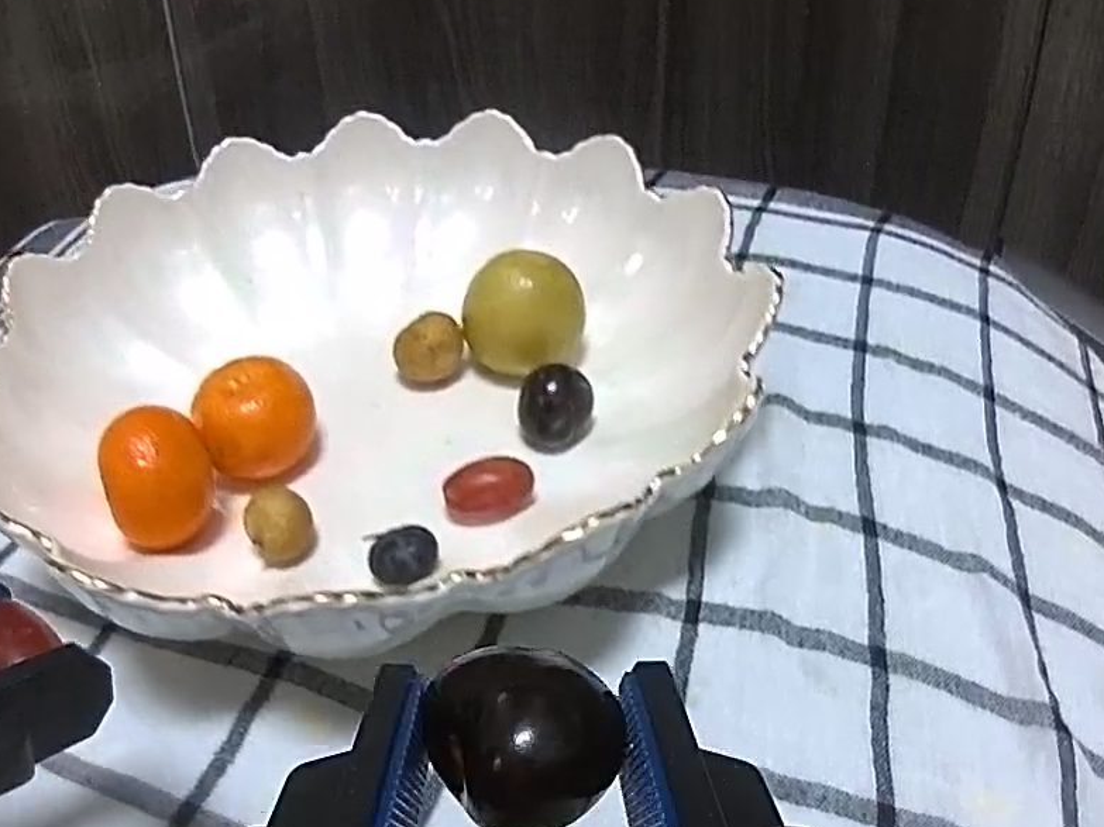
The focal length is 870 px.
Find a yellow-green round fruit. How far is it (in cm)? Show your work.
Position in the image: (520, 306)
Edges: (463, 314), (584, 314)
Span in the image = 584 − 463 = 121 px
Physical span ≈ 4.4 cm
Depth = focal length × physical span / span in the image = 870 × 4.4 / 121 = 31.6 cm
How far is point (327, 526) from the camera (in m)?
0.279
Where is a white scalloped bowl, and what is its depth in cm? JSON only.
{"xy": [309, 255], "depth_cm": 37.9}
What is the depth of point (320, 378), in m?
0.338
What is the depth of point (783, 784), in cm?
21.1
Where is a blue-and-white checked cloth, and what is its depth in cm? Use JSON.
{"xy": [920, 599], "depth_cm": 25.1}
